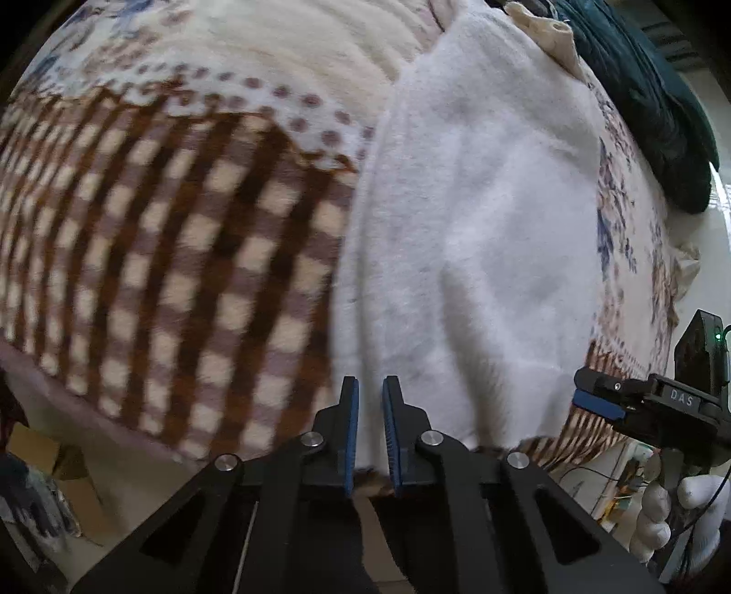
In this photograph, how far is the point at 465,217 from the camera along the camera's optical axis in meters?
0.15

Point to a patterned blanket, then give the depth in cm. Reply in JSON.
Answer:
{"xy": [173, 256], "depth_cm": 10.5}

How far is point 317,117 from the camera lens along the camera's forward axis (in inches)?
4.77

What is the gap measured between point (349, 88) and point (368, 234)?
3.68 inches

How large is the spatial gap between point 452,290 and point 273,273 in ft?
0.30

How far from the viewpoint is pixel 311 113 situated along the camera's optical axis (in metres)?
0.12

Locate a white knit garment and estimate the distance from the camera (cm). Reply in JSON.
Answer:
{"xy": [470, 237], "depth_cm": 15.4}

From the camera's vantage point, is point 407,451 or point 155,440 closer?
point 407,451

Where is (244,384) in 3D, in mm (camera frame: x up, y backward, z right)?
(-35, -121, -59)

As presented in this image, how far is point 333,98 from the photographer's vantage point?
0.12m

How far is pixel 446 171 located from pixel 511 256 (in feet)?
0.23

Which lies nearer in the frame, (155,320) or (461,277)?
(155,320)

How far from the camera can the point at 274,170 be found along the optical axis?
117mm

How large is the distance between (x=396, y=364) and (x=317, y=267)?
6.2cm

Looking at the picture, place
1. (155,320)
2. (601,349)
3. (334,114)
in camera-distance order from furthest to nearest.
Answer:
(601,349) → (334,114) → (155,320)

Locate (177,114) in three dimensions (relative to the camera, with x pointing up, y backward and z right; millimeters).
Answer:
(105, -95, -102)

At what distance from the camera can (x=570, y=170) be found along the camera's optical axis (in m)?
0.18

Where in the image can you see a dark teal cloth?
(653, 105)

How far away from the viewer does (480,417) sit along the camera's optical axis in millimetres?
166

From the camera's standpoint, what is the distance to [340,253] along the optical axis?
132 mm
